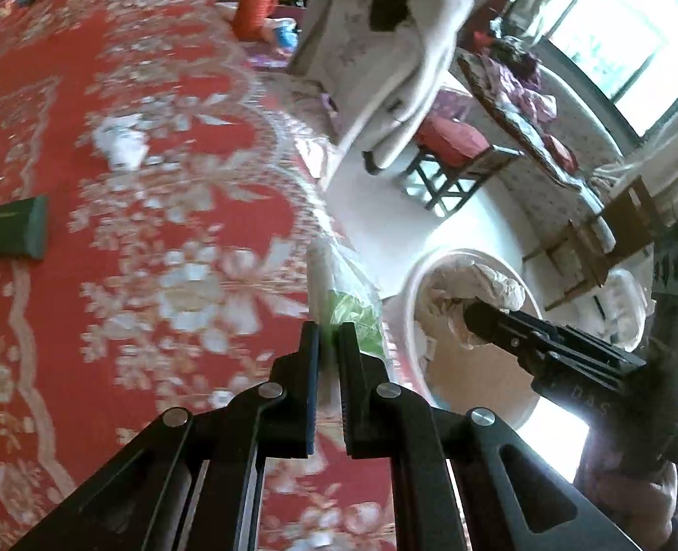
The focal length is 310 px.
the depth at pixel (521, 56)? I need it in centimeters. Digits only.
168.7
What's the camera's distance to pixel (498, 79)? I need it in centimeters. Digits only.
171.0
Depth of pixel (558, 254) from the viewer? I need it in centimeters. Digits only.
172.5
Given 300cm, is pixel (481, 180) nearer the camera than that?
yes
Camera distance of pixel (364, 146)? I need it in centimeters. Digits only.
77.4
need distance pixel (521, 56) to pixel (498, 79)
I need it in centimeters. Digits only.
44.2
